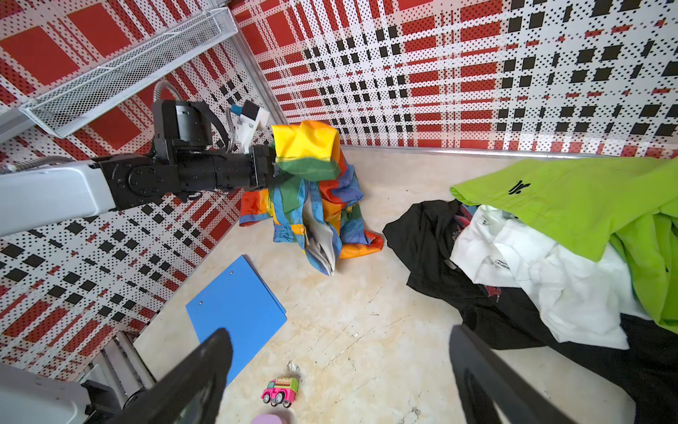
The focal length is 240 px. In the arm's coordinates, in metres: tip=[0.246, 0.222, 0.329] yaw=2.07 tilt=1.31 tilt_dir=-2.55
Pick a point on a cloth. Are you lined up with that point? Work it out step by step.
Cloth: pixel (304, 141)
Where the gripper would land if lowered straight down: below the picture
Error right in the picture ≈ -0.069 m
Error up in the picture ≈ 0.280 m
Picture right, in the arm's axes = (cos(yaw), sin(yaw)) = (cos(2.07), sin(2.07)) = (-0.479, 0.878)
Picture up, in the arm's axes = (-sin(yaw), cos(yaw)) = (-0.878, -0.479)
Move = error right * picture right + error up * picture up = -0.069 * (-0.479, 0.878) + 0.280 * (-0.878, -0.479) = (-0.213, -0.195) m
New position = tip + move = (0.246, 0.222) + (-0.213, -0.195) = (0.033, 0.027) m
Distance to move = sqrt((-0.213)^2 + (-0.195)^2) = 0.289 m
Lined up (within 0.02 m)? 0.289 >= 0.02, so no
